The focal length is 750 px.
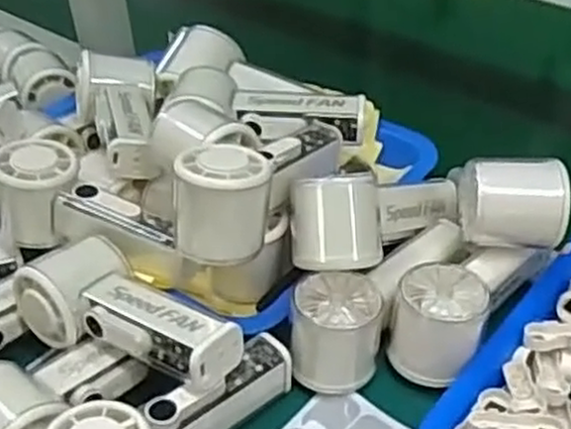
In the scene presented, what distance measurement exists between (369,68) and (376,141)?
45.3 centimetres

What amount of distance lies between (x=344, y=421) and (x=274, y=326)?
72 mm

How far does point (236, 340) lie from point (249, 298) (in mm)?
98

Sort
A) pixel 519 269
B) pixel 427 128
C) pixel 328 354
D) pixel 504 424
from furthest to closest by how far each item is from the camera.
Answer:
pixel 427 128
pixel 519 269
pixel 328 354
pixel 504 424

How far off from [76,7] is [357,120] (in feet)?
1.14

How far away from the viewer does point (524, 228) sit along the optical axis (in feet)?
1.54

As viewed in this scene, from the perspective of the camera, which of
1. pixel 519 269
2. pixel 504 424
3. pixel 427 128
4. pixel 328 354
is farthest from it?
pixel 427 128

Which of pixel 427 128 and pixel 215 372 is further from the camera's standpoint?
pixel 427 128

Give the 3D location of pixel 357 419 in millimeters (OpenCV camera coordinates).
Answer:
(44, 124, 450)

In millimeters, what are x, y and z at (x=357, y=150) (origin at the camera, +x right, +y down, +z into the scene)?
(56, -50, 588)

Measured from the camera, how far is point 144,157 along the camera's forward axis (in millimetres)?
534

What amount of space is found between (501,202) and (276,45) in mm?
687

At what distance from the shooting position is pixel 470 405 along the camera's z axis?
0.43 metres

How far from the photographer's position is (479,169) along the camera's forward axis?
0.47 m

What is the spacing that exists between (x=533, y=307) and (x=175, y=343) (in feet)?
0.77

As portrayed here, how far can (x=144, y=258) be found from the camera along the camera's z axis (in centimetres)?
50.1

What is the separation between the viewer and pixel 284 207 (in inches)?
20.02

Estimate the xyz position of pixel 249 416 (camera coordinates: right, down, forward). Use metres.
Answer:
(-0.022, 0.123, 0.453)

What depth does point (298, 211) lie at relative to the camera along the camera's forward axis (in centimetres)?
48.4

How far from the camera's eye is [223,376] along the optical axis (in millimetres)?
426

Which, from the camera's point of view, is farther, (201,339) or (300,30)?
(300,30)

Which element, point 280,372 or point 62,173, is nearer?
point 280,372

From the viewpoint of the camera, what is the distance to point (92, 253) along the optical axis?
484 mm
